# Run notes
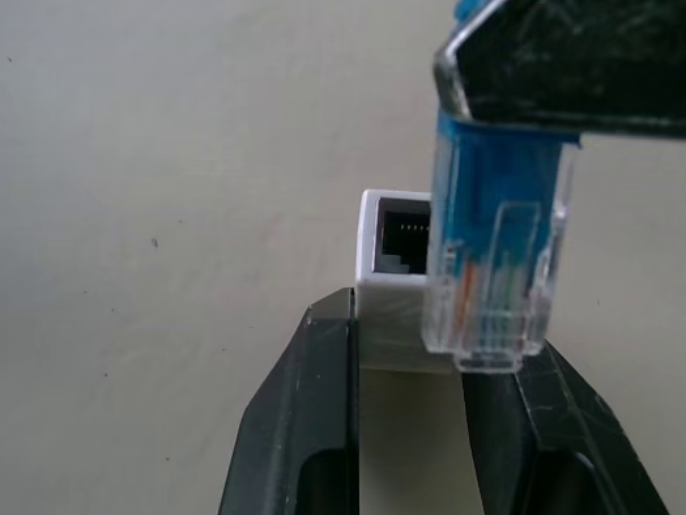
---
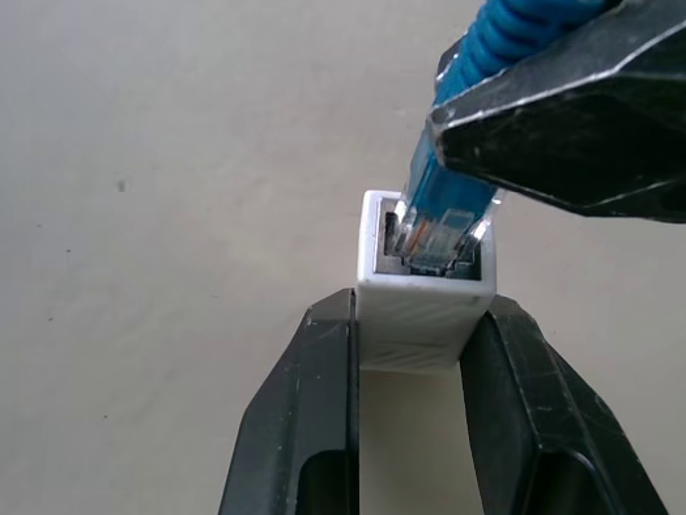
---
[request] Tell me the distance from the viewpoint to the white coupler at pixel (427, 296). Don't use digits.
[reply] Eight centimetres
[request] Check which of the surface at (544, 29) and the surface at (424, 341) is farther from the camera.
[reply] The surface at (424, 341)
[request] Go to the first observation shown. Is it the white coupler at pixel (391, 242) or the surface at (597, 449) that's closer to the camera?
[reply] The surface at (597, 449)
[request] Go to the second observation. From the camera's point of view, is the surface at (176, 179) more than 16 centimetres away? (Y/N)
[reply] N
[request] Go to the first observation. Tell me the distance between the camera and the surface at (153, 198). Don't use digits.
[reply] Twelve centimetres
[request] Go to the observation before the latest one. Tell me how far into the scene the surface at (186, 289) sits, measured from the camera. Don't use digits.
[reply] Eleven centimetres
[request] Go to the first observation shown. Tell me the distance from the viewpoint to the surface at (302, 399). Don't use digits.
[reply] Seven centimetres
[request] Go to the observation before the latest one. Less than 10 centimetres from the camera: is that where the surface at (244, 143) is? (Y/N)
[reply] N
